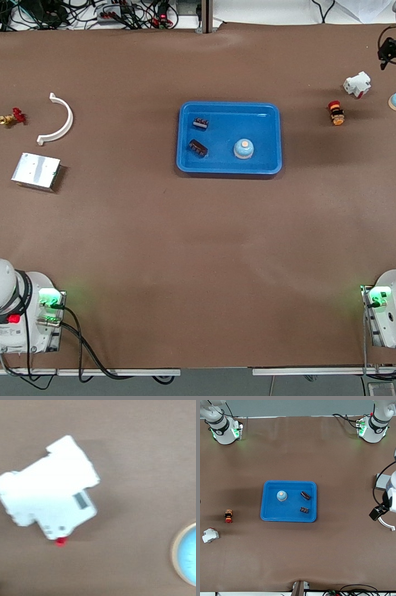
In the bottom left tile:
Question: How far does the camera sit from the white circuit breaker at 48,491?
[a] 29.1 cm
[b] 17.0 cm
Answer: a

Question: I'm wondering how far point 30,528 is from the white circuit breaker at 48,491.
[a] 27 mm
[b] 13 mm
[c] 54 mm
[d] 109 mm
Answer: c

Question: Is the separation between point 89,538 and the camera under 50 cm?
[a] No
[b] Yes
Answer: b

